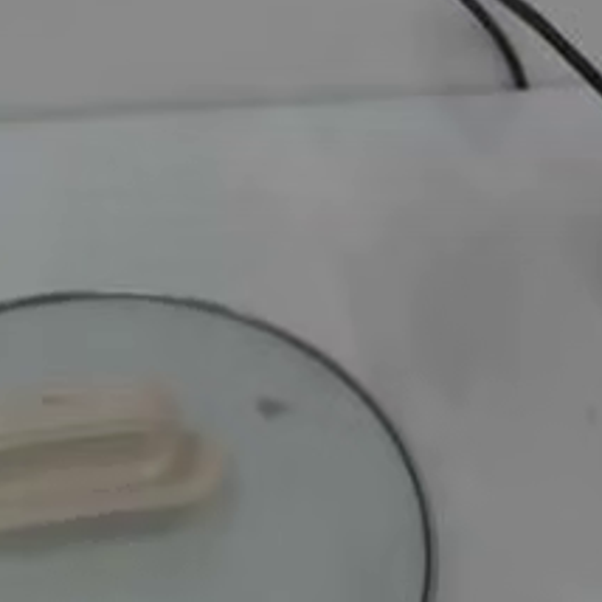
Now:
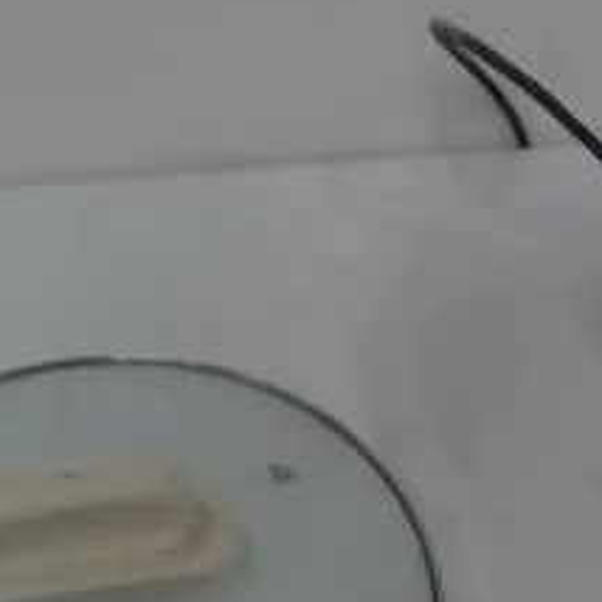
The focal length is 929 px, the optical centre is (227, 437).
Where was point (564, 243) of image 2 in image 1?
[560, 183]
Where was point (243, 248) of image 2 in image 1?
[233, 185]
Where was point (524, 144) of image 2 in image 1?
[521, 85]
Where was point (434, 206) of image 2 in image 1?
[429, 145]
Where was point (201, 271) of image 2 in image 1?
[190, 207]
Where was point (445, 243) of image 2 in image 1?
[440, 181]
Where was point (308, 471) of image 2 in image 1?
[298, 405]
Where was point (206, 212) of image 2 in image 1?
[196, 148]
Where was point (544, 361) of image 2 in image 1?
[539, 299]
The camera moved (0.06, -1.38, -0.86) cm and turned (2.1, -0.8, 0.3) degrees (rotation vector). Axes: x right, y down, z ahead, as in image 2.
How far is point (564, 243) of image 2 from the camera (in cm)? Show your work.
In image 1: (560, 183)
Lens distortion: small
With the camera's turn undone = (560, 183) rotated by (-2.1, 0.8, -0.3) degrees = (570, 216)
Shift in y = 216 − 243 = -27 px
Pixels from centre = 216 − 437 = -221 px
Depth = (focal length × move down − pixels from centre × move ahead) ÷ shift = (929 × (-1.38) − (-221) × (-0.86)) ÷ (-27) = (-1282.02 − 190.06) ÷ (-27) = -1472.08 ÷ (-27) = 54.5 cm
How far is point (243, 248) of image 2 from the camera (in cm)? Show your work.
In image 1: (233, 185)
Lens distortion: small
With the camera's turn undone = (233, 185) rotated by (-2.1, 0.8, -0.3) degrees = (245, 221)
Shift in y = 221 − 248 = -27 px
Pixels from centre = 221 − 437 = -216 px
Depth = (focal length × move down − pixels from centre × move ahead) ÷ shift = (929 × (-1.38) − (-216) × (-0.86)) ÷ (-27) = (-1282.02 − 185.76) ÷ (-27) = -1467.78 ÷ (-27) = 54.4 cm
